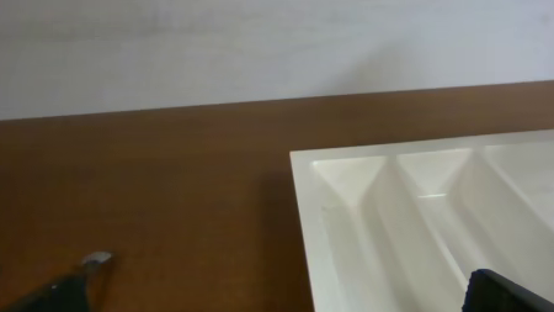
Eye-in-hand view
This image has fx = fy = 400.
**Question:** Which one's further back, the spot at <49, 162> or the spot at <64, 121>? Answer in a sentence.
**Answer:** For the spot at <49, 162> versus the spot at <64, 121>, the deeper object is the spot at <64, 121>.

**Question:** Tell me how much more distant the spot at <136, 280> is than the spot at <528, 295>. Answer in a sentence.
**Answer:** Along the depth axis, the spot at <136, 280> lies beyond the spot at <528, 295> by 24.4 cm.

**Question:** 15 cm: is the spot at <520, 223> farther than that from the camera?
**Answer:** Yep

